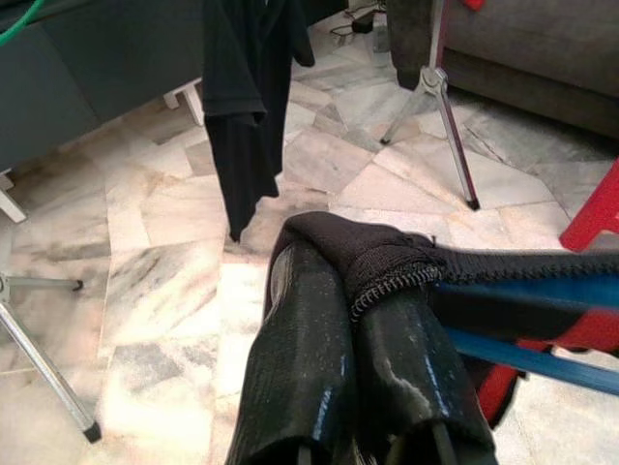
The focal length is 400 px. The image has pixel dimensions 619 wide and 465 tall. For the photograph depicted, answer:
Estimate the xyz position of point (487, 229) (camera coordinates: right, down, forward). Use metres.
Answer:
(0.439, -0.005, 0.977)

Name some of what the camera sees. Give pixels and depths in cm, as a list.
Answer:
- garment (387, 267): 6.9 cm

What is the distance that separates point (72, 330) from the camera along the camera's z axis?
0.947 metres

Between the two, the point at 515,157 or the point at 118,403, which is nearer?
the point at 118,403

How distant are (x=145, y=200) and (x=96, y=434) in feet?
2.240

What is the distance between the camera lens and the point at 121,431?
2.570 feet

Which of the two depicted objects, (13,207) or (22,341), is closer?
(22,341)

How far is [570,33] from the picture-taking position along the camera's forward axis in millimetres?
912

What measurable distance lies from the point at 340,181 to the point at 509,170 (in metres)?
0.472

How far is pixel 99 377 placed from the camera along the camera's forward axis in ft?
2.824

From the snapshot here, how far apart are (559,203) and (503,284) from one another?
1.073 metres

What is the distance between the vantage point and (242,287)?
965mm

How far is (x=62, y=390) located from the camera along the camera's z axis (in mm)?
745

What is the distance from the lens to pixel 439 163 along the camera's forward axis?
1.153m

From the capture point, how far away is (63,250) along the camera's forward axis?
3.716 ft

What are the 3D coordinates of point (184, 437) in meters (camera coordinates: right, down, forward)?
(-0.250, 0.403, 0.764)

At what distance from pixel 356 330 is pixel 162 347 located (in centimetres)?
92.7

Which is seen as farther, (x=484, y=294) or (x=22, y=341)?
(x=22, y=341)
